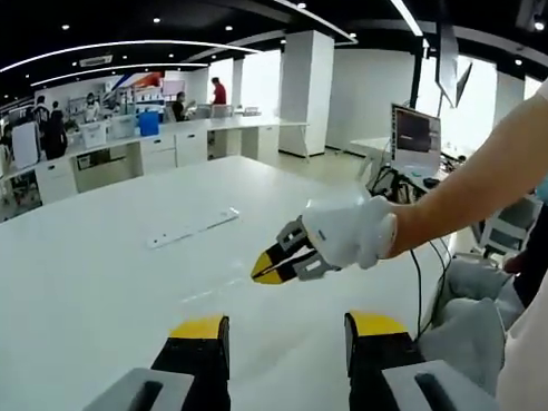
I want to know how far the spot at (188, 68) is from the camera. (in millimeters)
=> ~5634 mm
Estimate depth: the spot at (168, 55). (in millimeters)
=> ~5246 mm
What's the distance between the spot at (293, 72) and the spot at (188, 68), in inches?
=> ~137.1 in
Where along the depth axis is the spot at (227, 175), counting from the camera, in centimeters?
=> ~107.2 cm
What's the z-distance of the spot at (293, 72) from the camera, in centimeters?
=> ~412.1 cm
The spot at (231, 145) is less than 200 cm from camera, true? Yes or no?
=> No
